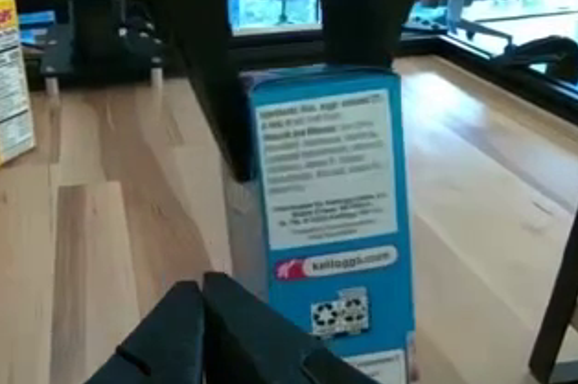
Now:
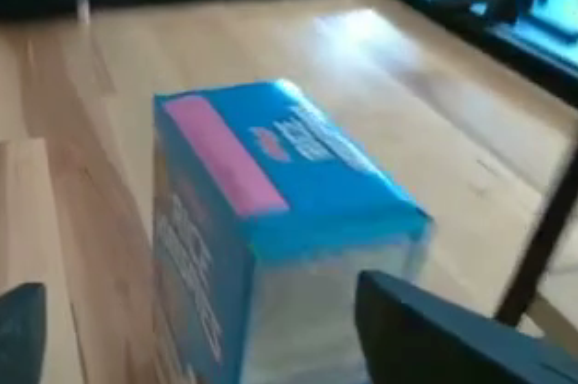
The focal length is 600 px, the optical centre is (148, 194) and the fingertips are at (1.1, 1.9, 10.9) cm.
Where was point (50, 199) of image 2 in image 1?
[124, 231]
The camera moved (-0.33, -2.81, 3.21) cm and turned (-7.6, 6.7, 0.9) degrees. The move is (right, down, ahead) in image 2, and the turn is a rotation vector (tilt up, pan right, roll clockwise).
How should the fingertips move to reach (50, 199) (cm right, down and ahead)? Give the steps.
In image 1: (124, 231)
Lens distortion: small
Without the rotation = (124, 231) rotated by (7.6, -6.7, -0.9) degrees = (53, 152)
Shift in y = 152 − 199 = -47 px
Pixels from centre = 152 − 194 = -42 px
Depth = (focal length × move down − pixels from centre × move ahead) / shift = (600 × (-2.81) − (-42) × 3.21) / (-47) = (-1686 − (-134.82)) / (-47) = -1551.18 / (-47) = 33.0 cm
Right of the camera = (x − centre x) × depth / focal length = (50 − 148) × 33.0 / 600 = -5.4 cm
Down from the camera = (y − centre y) × depth / focal length = (199 − 194) × 33.0 / 600 = 0.3 cm
From the fingertips = (right, down, depth) − fingertips = (-5.4, 0.3, 33.0) − (1.1, 1.9, 10.9) = (-6.5, -1.6, 22.1) cm
Between the fingers? no
